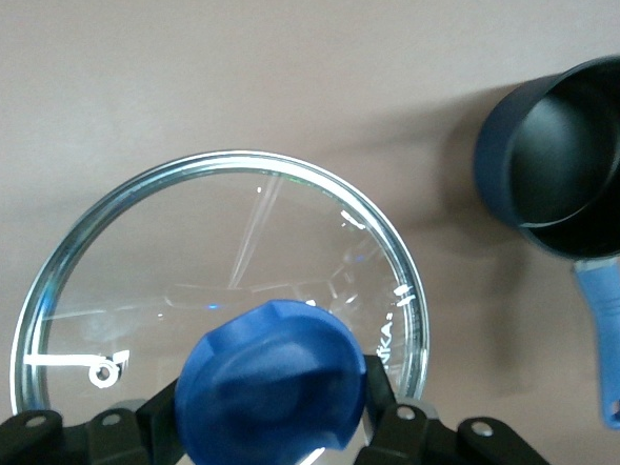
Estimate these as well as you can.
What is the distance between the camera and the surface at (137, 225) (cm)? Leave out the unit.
42.0

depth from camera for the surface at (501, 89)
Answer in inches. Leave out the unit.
15.8

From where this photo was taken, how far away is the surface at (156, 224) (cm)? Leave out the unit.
42.0

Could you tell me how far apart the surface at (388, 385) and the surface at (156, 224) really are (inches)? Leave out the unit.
13.6

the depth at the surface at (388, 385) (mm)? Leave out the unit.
134

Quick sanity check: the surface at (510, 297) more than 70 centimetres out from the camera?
no

